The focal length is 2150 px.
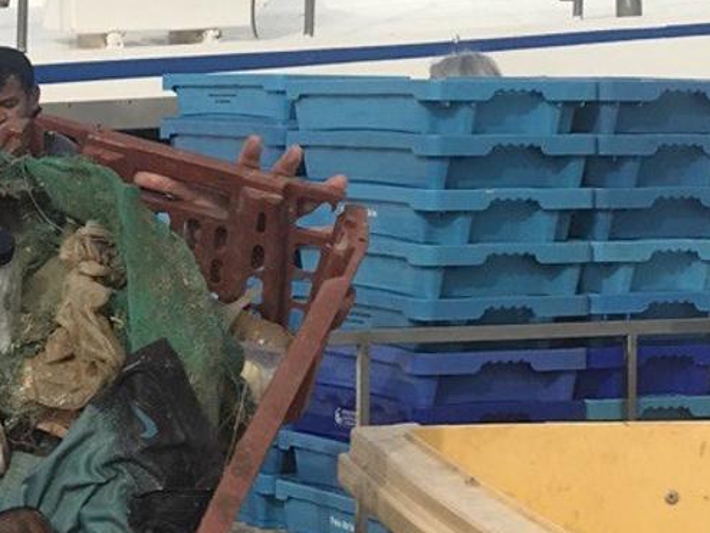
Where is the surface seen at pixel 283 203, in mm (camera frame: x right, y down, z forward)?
(-94, -84, 2863)

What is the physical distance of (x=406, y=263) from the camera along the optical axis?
213 inches

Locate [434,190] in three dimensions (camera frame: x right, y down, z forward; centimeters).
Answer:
(19, -19, 528)

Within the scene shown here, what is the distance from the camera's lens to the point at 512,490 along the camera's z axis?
3.24m

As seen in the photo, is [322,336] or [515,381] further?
[515,381]

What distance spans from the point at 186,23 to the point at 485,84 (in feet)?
6.23

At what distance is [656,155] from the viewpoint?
566 centimetres

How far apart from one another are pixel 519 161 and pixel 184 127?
113 centimetres

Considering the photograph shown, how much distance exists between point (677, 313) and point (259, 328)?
9.77ft

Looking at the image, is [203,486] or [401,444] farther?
[401,444]

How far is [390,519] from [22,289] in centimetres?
62

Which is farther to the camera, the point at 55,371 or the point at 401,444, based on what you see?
the point at 401,444

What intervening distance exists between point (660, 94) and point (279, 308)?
2.80 meters

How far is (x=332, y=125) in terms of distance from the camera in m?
5.56

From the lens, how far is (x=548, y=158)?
18.0 ft

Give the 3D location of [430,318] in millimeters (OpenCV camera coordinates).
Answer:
(185, 127, 5349)

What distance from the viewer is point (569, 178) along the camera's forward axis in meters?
5.48

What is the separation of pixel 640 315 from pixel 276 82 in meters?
1.13

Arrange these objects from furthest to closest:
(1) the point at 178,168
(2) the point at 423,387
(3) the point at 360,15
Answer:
(3) the point at 360,15
(2) the point at 423,387
(1) the point at 178,168

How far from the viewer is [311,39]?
22.9ft

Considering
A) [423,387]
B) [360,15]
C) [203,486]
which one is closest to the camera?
[203,486]

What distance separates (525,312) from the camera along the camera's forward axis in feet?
18.0

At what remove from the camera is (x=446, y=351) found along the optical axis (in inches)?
212
